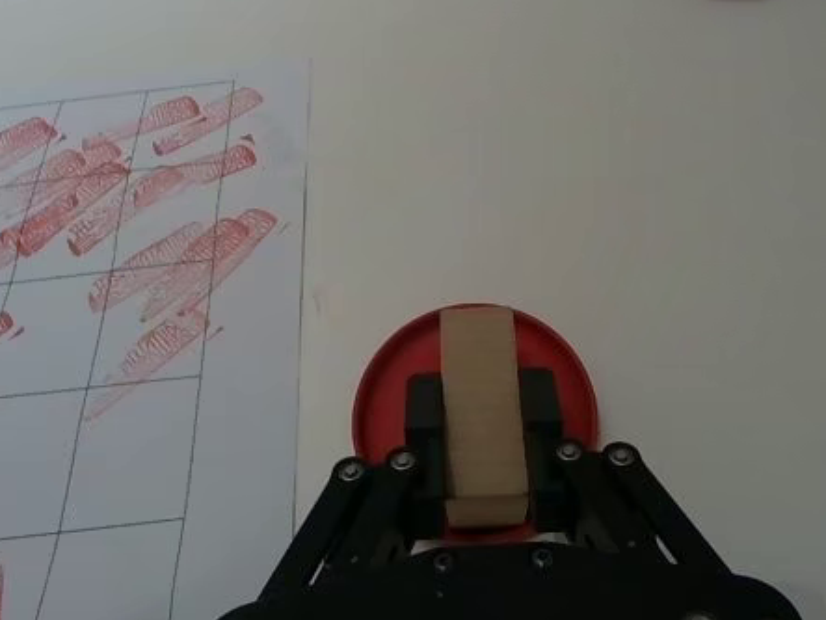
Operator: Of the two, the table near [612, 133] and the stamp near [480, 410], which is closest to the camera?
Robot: That's the stamp.
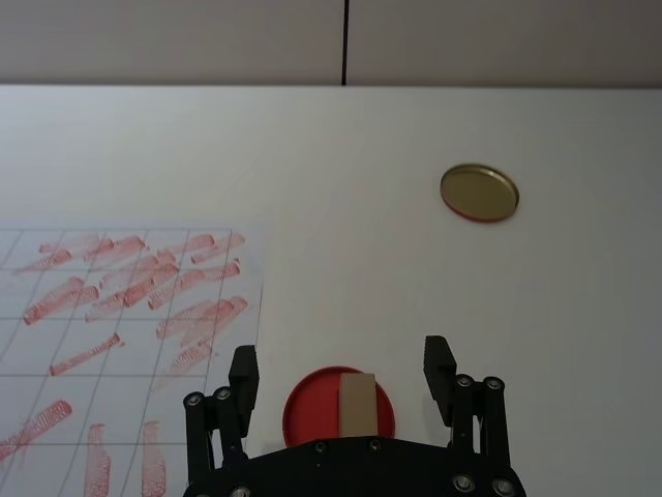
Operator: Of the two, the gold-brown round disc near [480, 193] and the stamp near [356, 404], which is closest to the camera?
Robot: That's the stamp.
